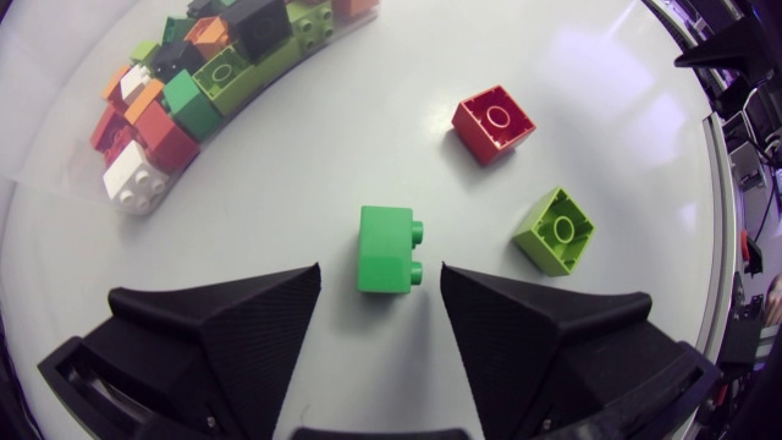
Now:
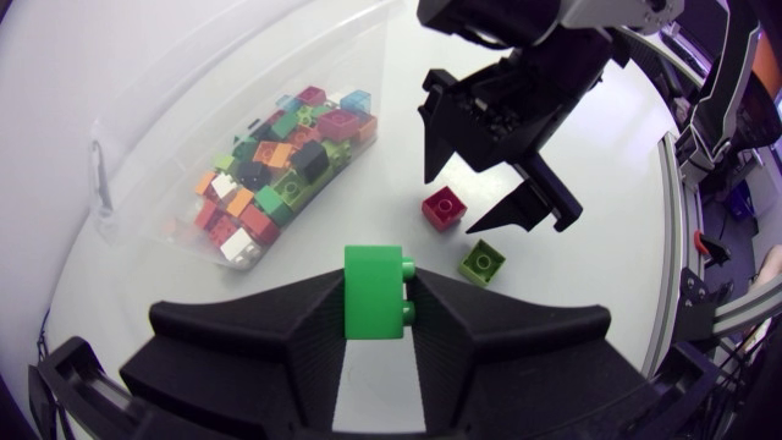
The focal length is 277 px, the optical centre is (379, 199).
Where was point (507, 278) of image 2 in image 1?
[582, 257]
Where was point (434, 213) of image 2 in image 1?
[480, 125]
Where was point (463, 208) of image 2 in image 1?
[529, 127]
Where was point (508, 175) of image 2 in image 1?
[574, 98]
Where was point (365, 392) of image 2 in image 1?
out of view
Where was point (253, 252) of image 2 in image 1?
[150, 183]
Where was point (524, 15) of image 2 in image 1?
out of view
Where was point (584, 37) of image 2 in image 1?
out of view
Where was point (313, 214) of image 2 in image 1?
[257, 120]
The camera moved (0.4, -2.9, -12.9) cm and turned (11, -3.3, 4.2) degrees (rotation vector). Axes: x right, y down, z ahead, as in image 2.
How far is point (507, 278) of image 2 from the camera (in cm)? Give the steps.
Same point in image 1: (582, 257)
Lens distortion: too large to triangulate
Depth by eye: about 24.1 cm
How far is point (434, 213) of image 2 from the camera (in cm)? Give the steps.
Same point in image 1: (480, 125)
Lens distortion: small
Corrected for the turn = (480, 125) rotated by (-11, 3.3, -4.2) degrees = (491, 171)
Parallax in x = 491 - 434 = 57 px
Pixels from centre = 491 - 379 = 112 px
Depth = (focal length * move right - pixels from centre * move ahead) / parallax = (277 * 0.4 - 112 * (-12.9)) / 57 = (110.8 - (-1444.8)) / 57 = 1555.6 / 57 = 27.3 cm
